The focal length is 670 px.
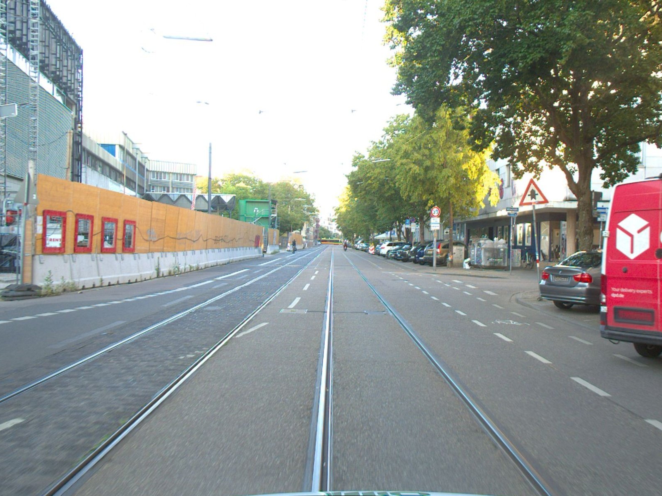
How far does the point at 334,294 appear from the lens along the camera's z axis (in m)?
18.6

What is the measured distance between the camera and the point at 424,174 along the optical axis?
39906 mm

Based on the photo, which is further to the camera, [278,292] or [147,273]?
[147,273]

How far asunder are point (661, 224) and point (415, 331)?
13.9ft

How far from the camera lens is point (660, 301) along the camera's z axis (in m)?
8.81

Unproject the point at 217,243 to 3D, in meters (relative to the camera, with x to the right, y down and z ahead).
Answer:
(-7.20, -0.30, 42.66)

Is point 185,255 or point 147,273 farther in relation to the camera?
point 185,255

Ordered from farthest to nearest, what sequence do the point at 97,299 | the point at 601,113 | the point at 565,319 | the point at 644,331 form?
the point at 601,113, the point at 97,299, the point at 565,319, the point at 644,331

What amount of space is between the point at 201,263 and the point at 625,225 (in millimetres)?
29475

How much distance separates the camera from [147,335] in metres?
10.3

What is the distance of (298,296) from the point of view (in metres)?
17.8

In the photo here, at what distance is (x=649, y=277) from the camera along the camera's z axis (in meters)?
8.97

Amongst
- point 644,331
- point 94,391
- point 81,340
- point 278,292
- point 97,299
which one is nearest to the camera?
point 94,391

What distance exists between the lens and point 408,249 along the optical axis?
5567 cm

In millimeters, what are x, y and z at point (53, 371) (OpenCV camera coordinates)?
(-3039, 1288, 7368)

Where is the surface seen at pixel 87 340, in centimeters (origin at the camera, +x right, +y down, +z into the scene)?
(-353, 128, 972)

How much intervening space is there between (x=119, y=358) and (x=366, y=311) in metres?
6.81

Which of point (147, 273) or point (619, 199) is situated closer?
point (619, 199)

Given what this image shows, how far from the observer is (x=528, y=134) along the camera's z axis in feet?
76.8

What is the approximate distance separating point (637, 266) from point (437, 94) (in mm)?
12626

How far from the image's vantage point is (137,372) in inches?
296

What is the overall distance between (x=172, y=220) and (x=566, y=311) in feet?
64.6

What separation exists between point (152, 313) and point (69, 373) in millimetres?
5849
